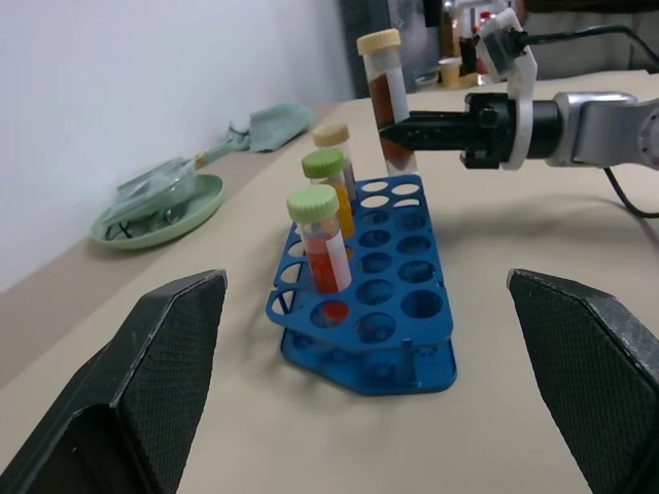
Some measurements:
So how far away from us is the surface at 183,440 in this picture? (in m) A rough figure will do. 0.07 metres
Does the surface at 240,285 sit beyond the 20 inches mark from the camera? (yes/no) No
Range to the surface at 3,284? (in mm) 518 millimetres
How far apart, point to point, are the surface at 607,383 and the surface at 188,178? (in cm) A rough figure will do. 58 centimetres
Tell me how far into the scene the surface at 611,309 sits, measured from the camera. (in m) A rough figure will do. 0.07 metres
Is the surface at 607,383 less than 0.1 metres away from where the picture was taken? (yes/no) Yes
